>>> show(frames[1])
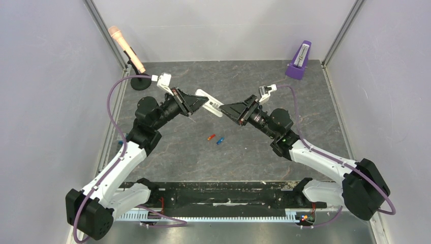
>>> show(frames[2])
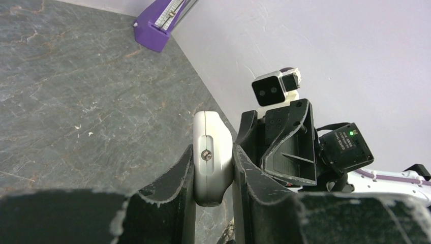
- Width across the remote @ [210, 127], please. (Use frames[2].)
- 1.9 cm
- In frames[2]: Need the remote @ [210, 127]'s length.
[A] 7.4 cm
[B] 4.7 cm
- B
